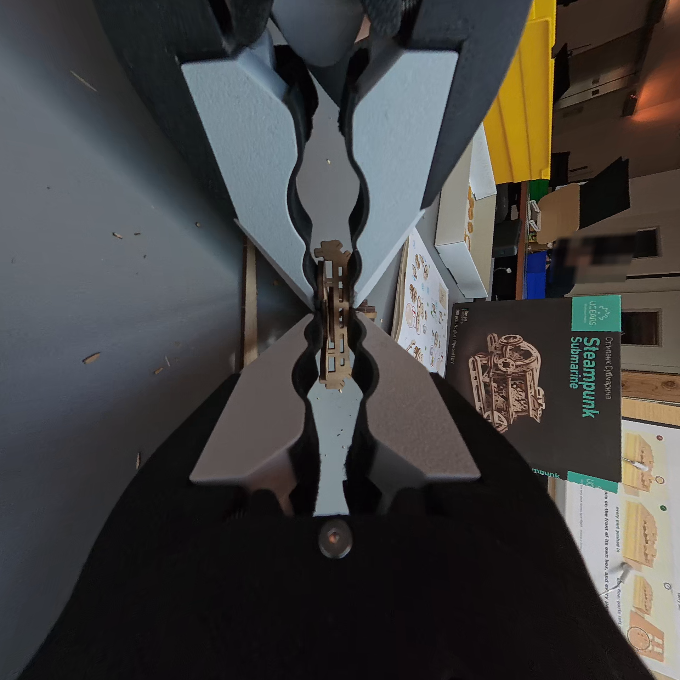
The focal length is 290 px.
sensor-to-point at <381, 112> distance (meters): 0.075
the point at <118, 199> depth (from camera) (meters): 0.090
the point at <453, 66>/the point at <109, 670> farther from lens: point at <453, 66>
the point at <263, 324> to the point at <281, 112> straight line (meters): 0.084
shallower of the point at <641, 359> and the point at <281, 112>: point at <281, 112>
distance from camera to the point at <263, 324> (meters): 0.137
